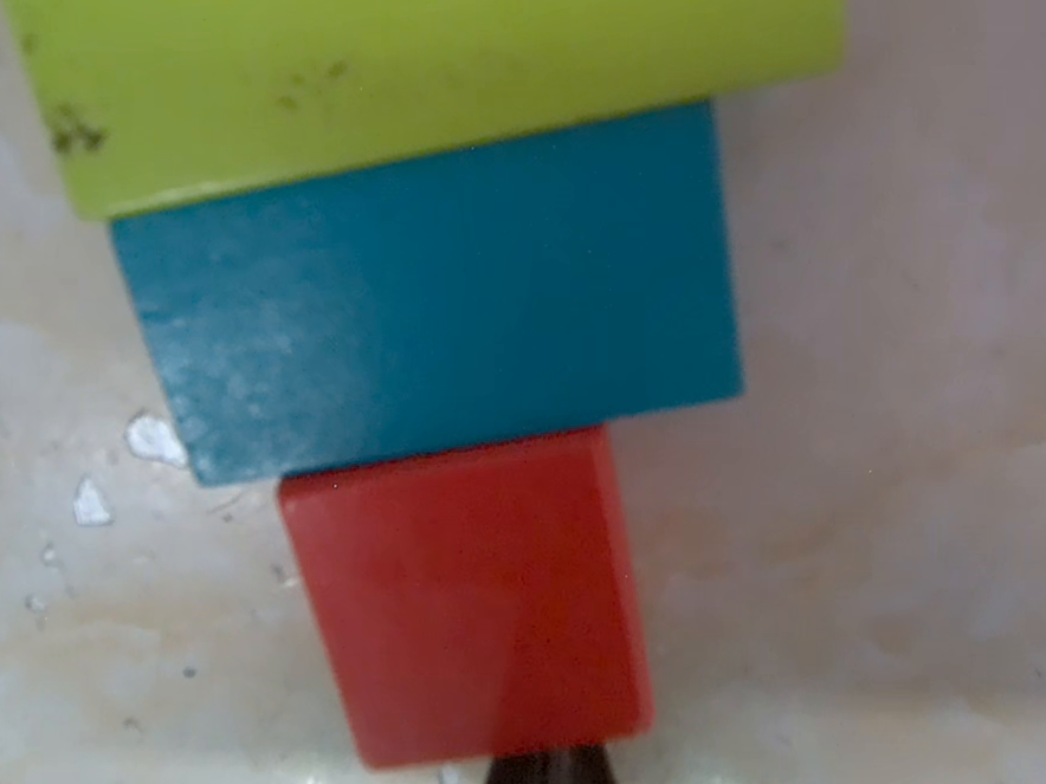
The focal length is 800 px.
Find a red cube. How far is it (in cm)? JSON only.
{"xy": [473, 598], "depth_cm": 7.3}
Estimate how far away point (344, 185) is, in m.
0.063
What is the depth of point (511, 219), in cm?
6.3
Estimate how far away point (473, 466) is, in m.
0.069
